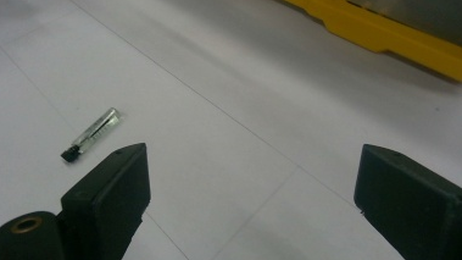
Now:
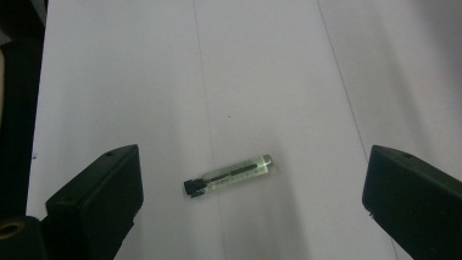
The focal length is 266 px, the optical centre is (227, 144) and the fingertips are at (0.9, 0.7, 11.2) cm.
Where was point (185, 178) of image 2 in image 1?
[61, 151]
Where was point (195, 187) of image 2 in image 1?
[71, 154]
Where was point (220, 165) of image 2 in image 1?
[80, 129]
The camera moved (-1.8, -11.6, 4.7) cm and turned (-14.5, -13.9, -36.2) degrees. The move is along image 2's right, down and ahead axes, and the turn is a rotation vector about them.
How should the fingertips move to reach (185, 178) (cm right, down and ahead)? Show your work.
In image 1: (61, 151)
Lens distortion: small
With the camera's turn undone = (61, 151) rotated by (14.5, 13.9, 36.2) degrees = (175, 12)
Disparity in y = 12 - 178 = -166 px
Pixels from centre = 12 - 144 = -132 px
Depth = (focal length · move down - pixels from centre · move ahead) / disparity = (266 · (-11.6) - (-132) · 4.7) / (-166) = (-3085.6 - (-620.4)) / (-166) = -2465.2 / (-166) = 14.9 cm
Right of the camera = (x - centre x) · depth / focal length = (185 - 227) · 14.9 / 266 = -2.4 cm
Down from the camera = (y - centre y) · depth / focal length = (178 - 144) · 14.9 / 266 = 1.9 cm
From the fingertips = (right, down, depth) - fingertips = (-2.4, 1.9, 14.9) - (0.9, 0.7, 11.2) = (-3.3, 1.2, 3.7) cm
Is that point where the fingertips would close? no
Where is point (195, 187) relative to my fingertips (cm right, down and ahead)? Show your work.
In image 1: (71, 154)
Lens distortion: small
With the camera's turn undone = (71, 154) rotated by (14.5, 13.9, 36.2) degrees = (181, 20)
Disparity in y = 20 - 187 = -167 px
Pixels from centre = 20 - 144 = -124 px
Depth = (focal length · move down - pixels from centre · move ahead) / disparity = (266 · (-11.6) - (-124) · 4.7) / (-167) = (-3085.6 - (-582.8)) / (-167) = -2502.8 / (-167) = 15.0 cm
Right of the camera = (x - centre x) · depth / focal length = (195 - 227) · 15.0 / 266 = -1.8 cm
Down from the camera = (y - centre y) · depth / focal length = (187 - 144) · 15.0 / 266 = 2.4 cm
From the fingertips = (right, down, depth) - fingertips = (-1.8, 2.4, 15.0) - (0.9, 0.7, 11.2) = (-2.7, 1.7, 3.8) cm
Is that point where the fingertips would close? no
